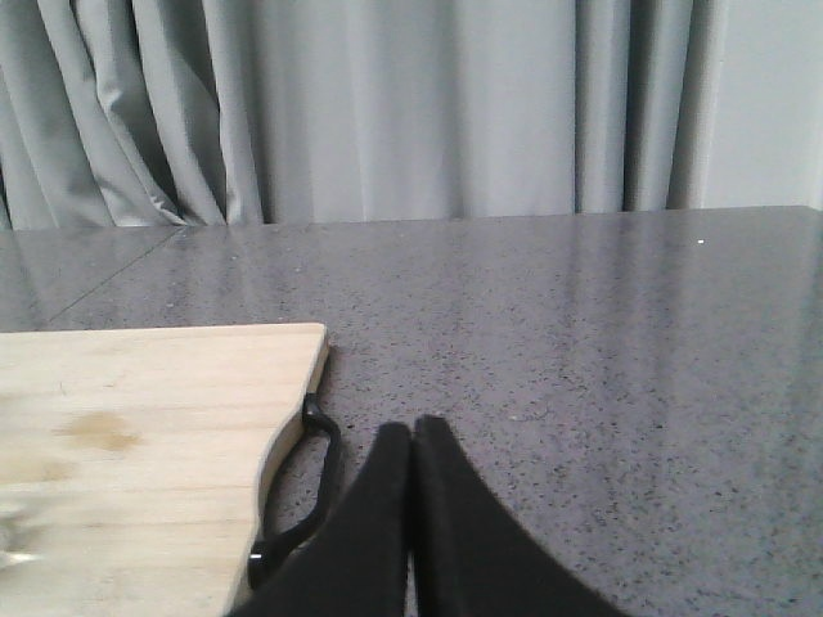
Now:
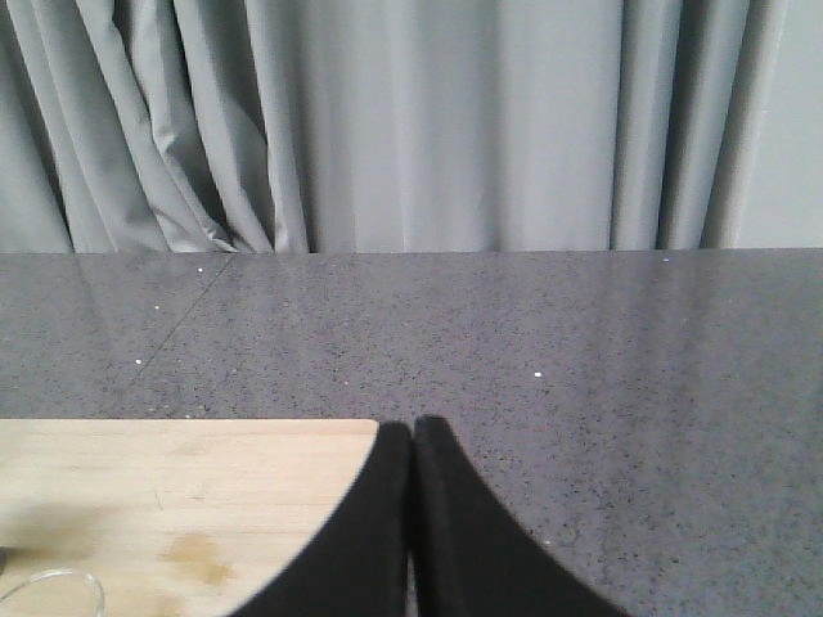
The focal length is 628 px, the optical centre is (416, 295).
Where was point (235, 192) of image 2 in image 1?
[185, 158]
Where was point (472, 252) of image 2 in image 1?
[434, 219]
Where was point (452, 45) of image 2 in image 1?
[408, 1]
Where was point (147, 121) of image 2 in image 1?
[91, 77]
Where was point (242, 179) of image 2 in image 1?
[192, 143]
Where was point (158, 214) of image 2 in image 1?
[103, 186]
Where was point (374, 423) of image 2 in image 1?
[323, 327]
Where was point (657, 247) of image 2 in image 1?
[624, 209]
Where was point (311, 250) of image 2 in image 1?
[266, 221]
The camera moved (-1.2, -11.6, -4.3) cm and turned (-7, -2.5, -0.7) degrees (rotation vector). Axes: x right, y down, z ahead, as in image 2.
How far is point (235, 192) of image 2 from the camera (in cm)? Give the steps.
Match in image 1: (185, 158)
Lens distortion: small
Corrected for the turn = (185, 158) rotated by (7, 2.5, 0.7) degrees = (210, 75)
Disparity in y = 75 - 192 = -117 px
Pixels from centre = 75 - 295 = -220 px
Depth = (focal length * move down - pixels from centre * move ahead) / disparity = (628 * (-11.6) - (-220) * (-4.3)) / (-117) = (-7284.8 - 946) / (-117) = -8230.8 / (-117) = 70.3 cm
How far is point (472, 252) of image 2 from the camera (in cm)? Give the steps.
Match in image 1: (434, 219)
Lens distortion: small
Corrected for the turn = (434, 219) rotated by (7, 2.5, 0.7) degrees = (464, 140)
Disparity in y = 140 - 252 = -112 px
Pixels from centre = 140 - 295 = -155 px
Depth = (focal length * move down - pixels from centre * move ahead) / disparity = (628 * (-11.6) - (-155) * (-4.3)) / (-112) = (-7284.8 - 666.5) / (-112) = -7951.3 / (-112) = 71.0 cm
